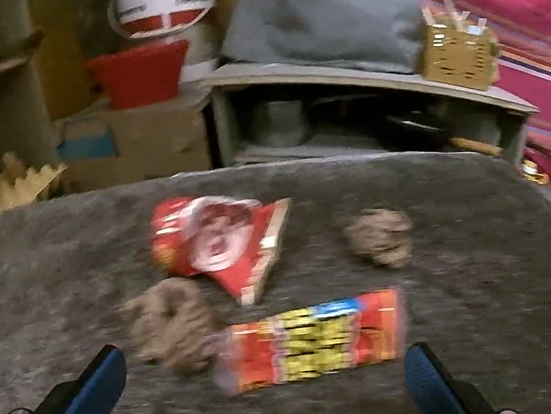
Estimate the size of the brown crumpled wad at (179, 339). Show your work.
Real span ≈ 5.6 cm
Edges: (149, 287), (198, 372)
Span in the image = √((198 - 149)² + (372 - 287)²) = 98 px
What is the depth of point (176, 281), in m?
0.189
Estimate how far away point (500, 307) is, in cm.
20.2
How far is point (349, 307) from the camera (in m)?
0.170
